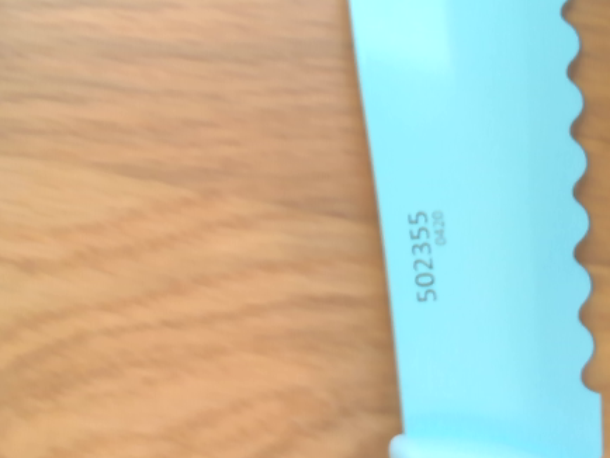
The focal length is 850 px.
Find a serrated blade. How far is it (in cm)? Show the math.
Position in the image: (463, 142)
Endpoints: (379, 203), (575, 185)
Size in the image = sqrt((575 - 379)^2 + (203 - 185)^2) = 197 px
Physical size ≈ 3.4 cm
Distance from the camera = focal length * physical size / size in the image = 850 * 3.4 / 197 = 14.7 cm
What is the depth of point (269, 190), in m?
0.152
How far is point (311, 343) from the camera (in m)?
0.153
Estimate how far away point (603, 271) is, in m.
0.152
